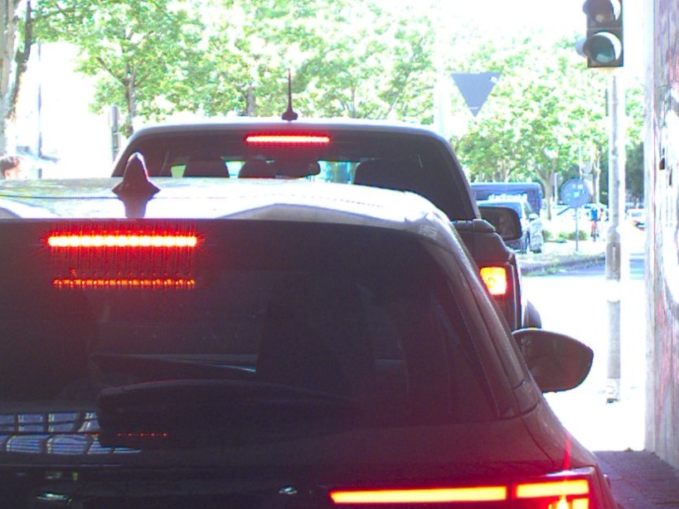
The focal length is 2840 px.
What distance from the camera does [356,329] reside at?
4.71 m

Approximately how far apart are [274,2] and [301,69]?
3203mm

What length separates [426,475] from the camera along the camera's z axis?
14.5ft

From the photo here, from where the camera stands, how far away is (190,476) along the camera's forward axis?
4324 millimetres

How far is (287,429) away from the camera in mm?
4438

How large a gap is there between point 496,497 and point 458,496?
3.9 inches

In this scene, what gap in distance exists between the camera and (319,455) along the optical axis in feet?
14.5

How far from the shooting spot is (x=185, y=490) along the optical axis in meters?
4.29

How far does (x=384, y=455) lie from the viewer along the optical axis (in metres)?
4.46

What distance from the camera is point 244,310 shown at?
15.7 ft

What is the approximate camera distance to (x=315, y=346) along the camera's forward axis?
14.8 feet

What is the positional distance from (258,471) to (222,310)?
53cm

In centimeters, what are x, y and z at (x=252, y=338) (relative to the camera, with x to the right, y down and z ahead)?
(-14, 13, 456)

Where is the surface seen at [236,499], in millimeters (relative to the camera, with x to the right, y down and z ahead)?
(-156, 369, 4311)

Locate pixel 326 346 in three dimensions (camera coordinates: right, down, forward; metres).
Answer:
(-0.02, 0.15, 4.71)

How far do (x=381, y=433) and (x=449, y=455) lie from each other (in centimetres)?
12
